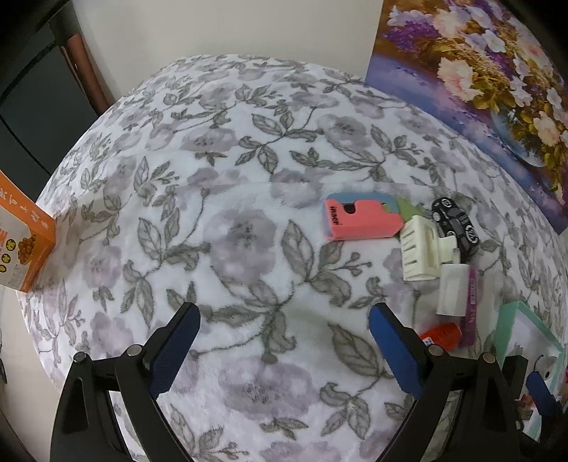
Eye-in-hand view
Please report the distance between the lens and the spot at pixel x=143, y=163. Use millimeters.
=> 224
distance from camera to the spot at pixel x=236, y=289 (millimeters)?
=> 170
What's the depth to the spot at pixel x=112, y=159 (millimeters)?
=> 233
